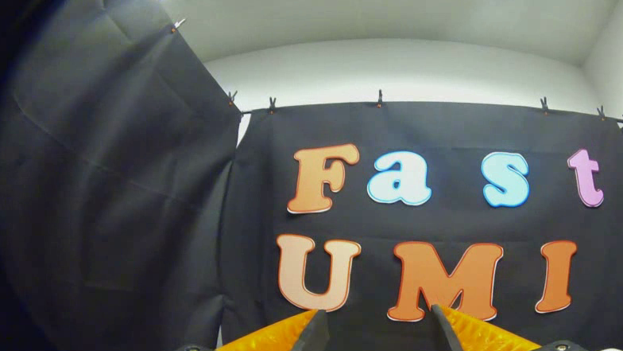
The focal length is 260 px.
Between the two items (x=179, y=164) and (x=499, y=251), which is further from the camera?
(x=179, y=164)

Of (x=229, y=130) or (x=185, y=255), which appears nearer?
(x=185, y=255)

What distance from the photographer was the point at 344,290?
30.21 inches

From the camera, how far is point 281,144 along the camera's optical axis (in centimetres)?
116.0

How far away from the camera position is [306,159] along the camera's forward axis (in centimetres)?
107.2

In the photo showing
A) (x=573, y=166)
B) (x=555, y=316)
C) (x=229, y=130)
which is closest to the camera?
(x=555, y=316)

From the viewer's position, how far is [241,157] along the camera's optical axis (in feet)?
3.831

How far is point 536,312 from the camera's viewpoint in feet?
1.532

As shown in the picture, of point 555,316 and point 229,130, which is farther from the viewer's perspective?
point 229,130

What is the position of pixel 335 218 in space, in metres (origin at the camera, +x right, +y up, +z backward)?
(0.085, -0.177, -0.900)

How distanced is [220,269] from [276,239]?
0.917 ft

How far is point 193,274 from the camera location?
82.9 centimetres

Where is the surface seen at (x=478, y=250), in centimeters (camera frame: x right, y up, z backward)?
(53.2, -28.4, -65.3)

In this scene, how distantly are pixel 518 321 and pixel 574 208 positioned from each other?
1.757ft

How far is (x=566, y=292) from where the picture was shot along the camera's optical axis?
0.428 meters

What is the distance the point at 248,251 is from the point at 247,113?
0.812 m

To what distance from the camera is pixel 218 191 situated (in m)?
1.044

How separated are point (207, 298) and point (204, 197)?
17.97 inches

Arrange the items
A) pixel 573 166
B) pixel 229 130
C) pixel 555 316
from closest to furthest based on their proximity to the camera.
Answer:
pixel 555 316 → pixel 573 166 → pixel 229 130

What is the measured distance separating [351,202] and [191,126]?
748mm

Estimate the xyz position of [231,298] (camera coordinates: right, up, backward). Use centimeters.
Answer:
(-35.0, -53.4, -86.1)

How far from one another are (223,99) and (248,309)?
1071 millimetres

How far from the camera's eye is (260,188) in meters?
1.094
